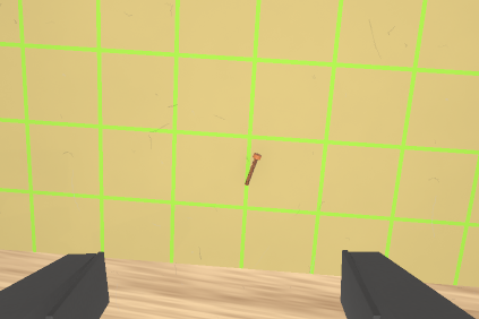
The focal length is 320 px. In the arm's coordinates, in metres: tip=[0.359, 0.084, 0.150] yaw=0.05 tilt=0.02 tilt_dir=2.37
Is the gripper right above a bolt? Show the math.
Bolt: at (253, 167)
Spot straight below the gripper: (243, 154)
Error right in the picture: about 0.007 m
Error up in the picture: about -0.008 m
Picture right, in the arm's axes = (cos(yaw), sin(yaw)) = (cos(0.05), sin(0.05)) = (0.999, 0.050)
Picture up, in the arm's axes = (-sin(yaw), cos(yaw)) = (-0.050, 0.999)
Move = error right * picture right + error up * picture up = 0.007 * (0.999, 0.050) + (-0.008) * (-0.050, 0.999) = (0.007, -0.008) m
New position = tip + move = (0.359, 0.084) + (0.007, -0.008) = (0.366, 0.076) m
Distance to move = sqrt(0.007^2 + (-0.008)^2) = 0.011 m
Lined up (within 0.02 m)? 0.011 < 0.02, so yes
